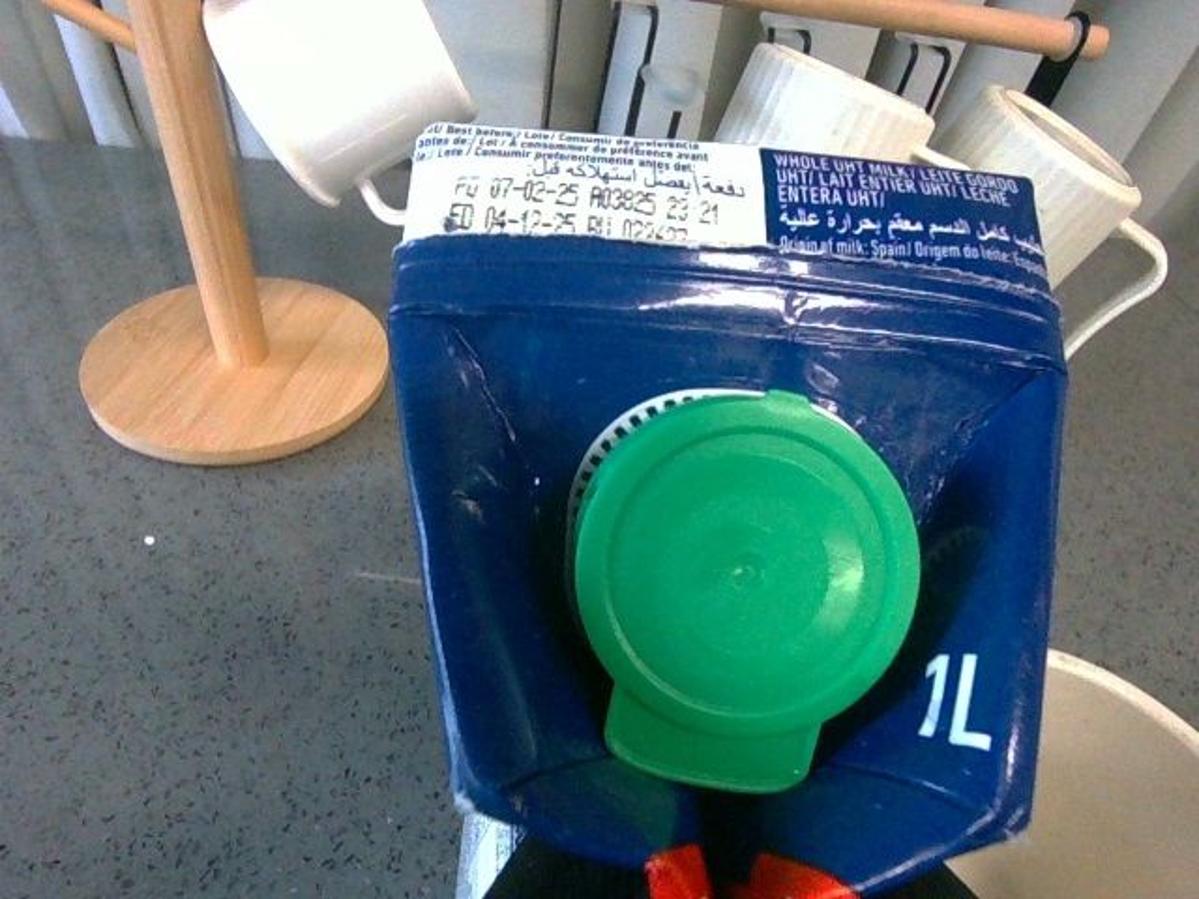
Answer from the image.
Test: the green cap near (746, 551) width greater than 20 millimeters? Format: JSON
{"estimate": true}

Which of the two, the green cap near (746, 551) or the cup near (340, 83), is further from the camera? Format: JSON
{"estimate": "cup"}

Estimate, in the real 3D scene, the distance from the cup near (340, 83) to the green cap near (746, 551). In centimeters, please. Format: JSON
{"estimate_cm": 23.8}

